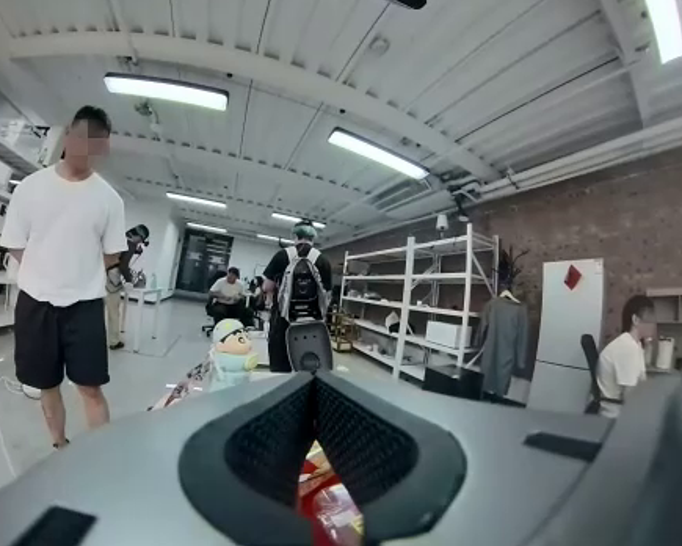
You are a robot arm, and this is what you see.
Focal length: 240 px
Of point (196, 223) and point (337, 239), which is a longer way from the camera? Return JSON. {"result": "point (337, 239)"}
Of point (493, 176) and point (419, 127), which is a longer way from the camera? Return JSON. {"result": "point (493, 176)"}
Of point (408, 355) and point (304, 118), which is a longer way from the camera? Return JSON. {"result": "point (408, 355)"}
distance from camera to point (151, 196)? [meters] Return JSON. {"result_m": 4.0}
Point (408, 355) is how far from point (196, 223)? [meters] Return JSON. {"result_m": 4.9}
